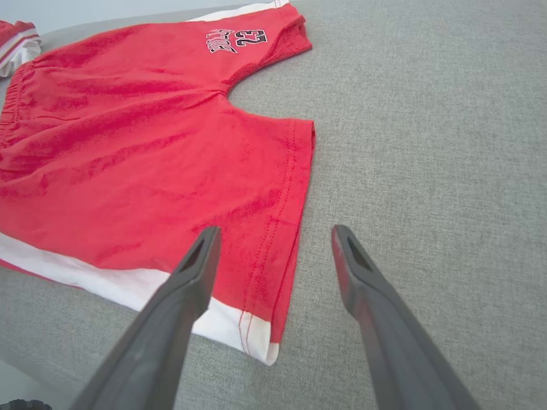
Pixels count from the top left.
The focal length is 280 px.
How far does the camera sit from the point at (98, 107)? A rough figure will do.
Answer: 256 mm or so.
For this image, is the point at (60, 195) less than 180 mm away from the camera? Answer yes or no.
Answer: no
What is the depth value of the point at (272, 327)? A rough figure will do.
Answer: It's 147 mm away.
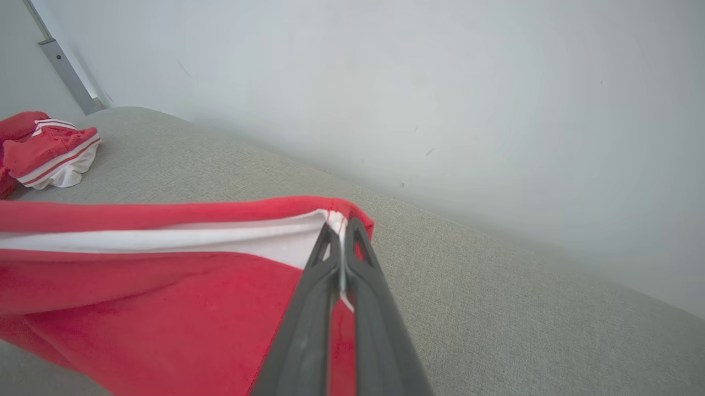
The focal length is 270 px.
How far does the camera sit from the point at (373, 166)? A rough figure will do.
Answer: 520 mm or so.
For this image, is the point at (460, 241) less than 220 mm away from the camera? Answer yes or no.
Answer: no
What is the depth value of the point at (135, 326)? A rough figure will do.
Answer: It's 215 mm away.
